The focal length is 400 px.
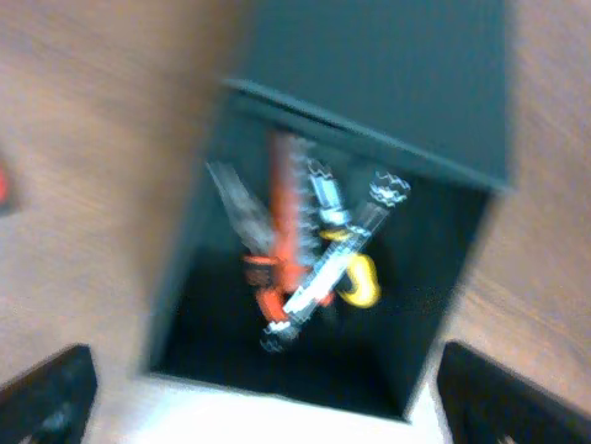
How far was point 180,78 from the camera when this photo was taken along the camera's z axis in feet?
0.937

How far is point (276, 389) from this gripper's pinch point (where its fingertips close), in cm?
19.9

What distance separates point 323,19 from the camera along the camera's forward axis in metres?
0.252

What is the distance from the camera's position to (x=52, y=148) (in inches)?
10.69

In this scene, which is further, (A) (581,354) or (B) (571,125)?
(A) (581,354)

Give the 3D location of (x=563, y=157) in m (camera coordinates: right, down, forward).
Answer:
(0.250, -0.061, 0.389)

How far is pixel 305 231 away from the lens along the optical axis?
30.4 centimetres

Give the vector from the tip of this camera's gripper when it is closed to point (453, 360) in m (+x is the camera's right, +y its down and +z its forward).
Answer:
(0.042, -0.003, -0.005)

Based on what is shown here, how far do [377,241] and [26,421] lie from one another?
1.009 feet

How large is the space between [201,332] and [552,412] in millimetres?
288

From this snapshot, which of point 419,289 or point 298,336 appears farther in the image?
point 298,336

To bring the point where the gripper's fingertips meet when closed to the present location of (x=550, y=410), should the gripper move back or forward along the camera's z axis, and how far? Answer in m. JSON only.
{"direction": "back", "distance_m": 0.031}

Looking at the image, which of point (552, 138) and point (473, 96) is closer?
point (473, 96)

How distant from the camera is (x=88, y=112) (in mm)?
274

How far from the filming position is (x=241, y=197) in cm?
30.0

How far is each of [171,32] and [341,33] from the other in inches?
4.75

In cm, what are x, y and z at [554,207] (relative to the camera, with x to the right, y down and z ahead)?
(24.8, -1.4, 39.8)

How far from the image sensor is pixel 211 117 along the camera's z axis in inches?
11.68

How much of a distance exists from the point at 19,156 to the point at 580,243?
505 millimetres

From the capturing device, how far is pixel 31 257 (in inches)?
11.07

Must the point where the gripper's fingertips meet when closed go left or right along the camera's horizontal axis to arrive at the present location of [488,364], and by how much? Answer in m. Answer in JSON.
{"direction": "right", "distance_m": 0.045}

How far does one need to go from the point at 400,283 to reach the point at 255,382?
0.484 ft

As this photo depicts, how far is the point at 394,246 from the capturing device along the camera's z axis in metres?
0.354

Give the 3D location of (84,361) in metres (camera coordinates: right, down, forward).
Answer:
(-0.048, 0.032, 0.087)

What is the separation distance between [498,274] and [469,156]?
0.176 m

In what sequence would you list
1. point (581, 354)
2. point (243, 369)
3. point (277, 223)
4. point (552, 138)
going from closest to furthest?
point (243, 369)
point (277, 223)
point (552, 138)
point (581, 354)

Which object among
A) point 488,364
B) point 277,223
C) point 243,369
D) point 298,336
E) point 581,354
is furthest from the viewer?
point 581,354
